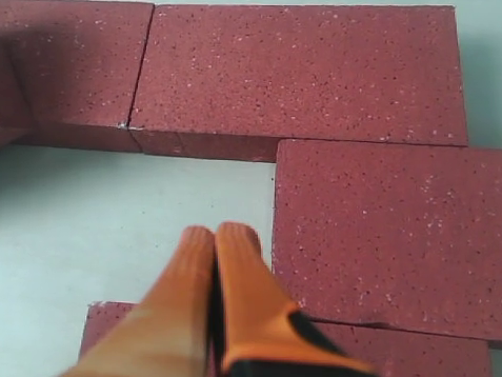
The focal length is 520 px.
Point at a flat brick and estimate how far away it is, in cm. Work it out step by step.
Location: (410, 236)
Edges: (412, 330), (422, 147)
Apparent size = sqrt((422 - 412)^2 + (330 - 147)^2) = 183 px
Real size: about 11.5 cm
Distance = focal length * real size / apparent size = 520 * 11.5 / 183 = 32.7 cm
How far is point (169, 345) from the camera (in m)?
0.07
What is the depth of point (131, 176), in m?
0.42
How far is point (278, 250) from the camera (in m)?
0.33
